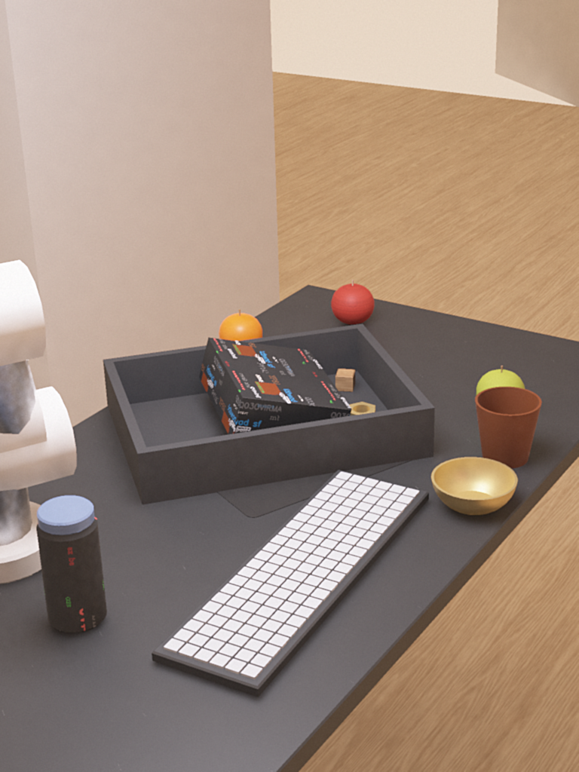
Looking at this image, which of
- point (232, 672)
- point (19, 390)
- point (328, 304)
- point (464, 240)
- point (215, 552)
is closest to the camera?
point (232, 672)

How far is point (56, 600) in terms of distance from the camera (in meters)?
1.40

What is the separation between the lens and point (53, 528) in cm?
136.1

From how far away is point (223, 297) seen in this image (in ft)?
10.16

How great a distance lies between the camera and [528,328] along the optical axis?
375.8 centimetres

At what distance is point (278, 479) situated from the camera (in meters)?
1.71

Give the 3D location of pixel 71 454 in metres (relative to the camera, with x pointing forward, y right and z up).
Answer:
(1.504, -0.253, -0.079)

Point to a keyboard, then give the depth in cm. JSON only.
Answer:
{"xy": [291, 583], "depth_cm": 146.6}

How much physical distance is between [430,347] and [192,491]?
571 millimetres

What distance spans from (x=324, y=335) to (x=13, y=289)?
68.9 centimetres

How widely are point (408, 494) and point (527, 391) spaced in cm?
23.5

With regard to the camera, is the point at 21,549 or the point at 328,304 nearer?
the point at 21,549

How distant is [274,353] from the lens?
6.172ft

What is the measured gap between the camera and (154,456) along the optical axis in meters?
1.64

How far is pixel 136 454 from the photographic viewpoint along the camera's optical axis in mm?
1651

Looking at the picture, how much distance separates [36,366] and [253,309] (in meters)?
0.74

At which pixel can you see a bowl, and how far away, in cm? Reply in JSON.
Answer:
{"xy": [473, 485], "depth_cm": 167.1}

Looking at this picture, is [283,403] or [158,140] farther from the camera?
[158,140]

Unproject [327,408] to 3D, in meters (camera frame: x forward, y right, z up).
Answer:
(1.740, 0.051, -0.030)
